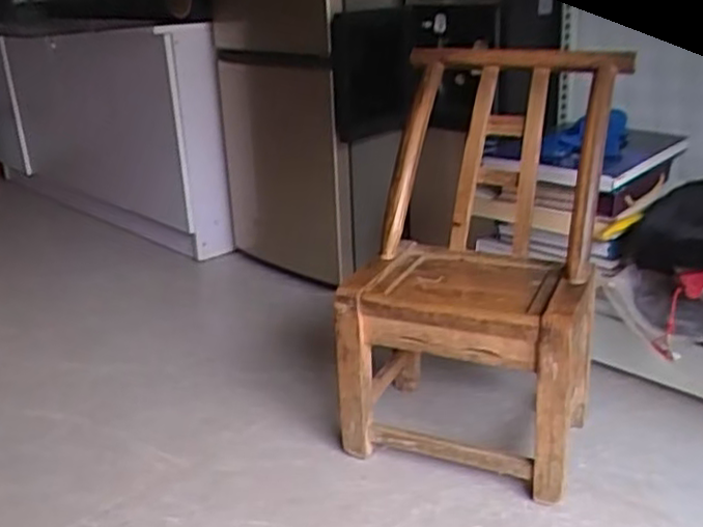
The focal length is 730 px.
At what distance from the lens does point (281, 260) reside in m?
2.366

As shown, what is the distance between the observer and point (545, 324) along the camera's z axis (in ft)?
3.338

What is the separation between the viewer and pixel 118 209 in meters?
2.637

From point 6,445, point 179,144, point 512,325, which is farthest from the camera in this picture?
point 179,144

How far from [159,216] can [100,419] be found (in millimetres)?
1038

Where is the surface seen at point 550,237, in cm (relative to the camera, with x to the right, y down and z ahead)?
(38.8, -5.2, 142.3)

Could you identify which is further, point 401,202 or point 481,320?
point 401,202

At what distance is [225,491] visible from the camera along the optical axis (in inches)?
49.37

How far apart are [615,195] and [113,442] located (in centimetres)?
105.6

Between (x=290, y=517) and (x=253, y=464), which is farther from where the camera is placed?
(x=253, y=464)

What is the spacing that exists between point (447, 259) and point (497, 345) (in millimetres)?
231

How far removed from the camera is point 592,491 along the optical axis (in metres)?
1.162

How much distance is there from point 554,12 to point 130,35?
1.152 m

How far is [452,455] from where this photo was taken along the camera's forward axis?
1222 mm

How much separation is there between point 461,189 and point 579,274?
0.233 metres

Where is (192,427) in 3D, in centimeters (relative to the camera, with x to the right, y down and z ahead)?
(-31.3, 32.3, 143.3)

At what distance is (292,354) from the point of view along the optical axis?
1.657m

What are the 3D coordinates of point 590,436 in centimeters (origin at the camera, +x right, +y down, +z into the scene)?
(43.3, 31.3, 132.0)

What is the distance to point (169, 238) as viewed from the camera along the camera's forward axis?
2407 millimetres

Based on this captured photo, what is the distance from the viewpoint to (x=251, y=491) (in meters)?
1.253

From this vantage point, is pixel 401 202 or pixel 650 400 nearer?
pixel 401 202

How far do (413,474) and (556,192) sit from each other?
0.571 meters

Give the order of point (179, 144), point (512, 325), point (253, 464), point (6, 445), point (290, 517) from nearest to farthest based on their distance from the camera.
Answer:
point (512, 325), point (290, 517), point (253, 464), point (6, 445), point (179, 144)
